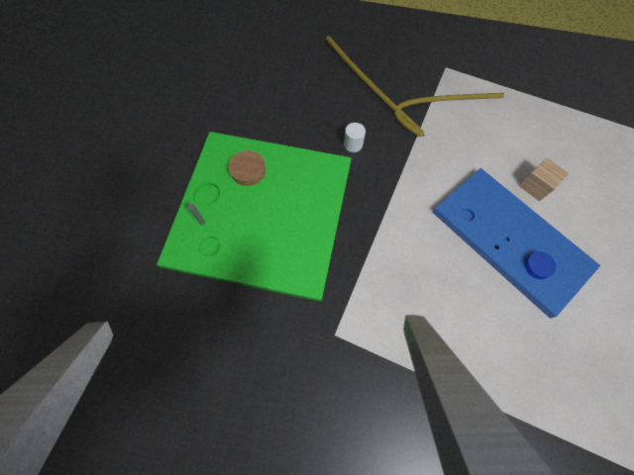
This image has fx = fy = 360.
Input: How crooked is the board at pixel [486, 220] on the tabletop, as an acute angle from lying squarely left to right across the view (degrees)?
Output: 48
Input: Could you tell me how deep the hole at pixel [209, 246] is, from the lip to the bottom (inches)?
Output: 0.2
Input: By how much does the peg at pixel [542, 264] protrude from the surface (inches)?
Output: 0.3
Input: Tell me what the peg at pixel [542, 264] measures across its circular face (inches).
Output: 1.1
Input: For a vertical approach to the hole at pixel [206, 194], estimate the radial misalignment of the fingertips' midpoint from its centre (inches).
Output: 8.0
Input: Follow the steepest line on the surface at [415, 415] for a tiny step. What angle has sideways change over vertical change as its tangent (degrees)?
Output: 90
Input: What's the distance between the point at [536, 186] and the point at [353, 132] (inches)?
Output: 8.4
